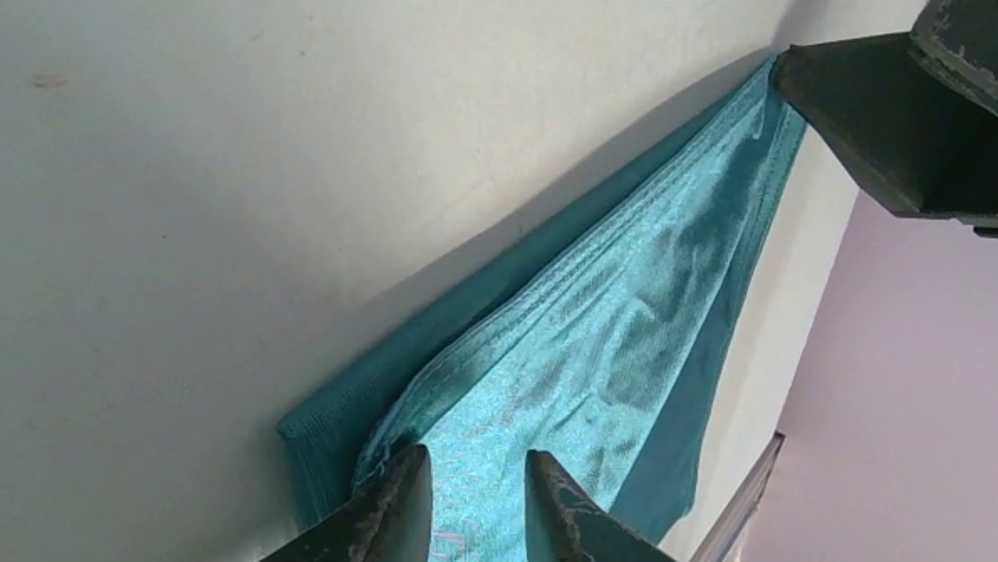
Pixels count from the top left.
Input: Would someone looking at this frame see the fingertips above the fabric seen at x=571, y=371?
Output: no
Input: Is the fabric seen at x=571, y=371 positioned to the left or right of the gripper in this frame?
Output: right
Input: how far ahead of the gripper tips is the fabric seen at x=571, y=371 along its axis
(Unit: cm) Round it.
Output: 4
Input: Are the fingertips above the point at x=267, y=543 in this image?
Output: yes
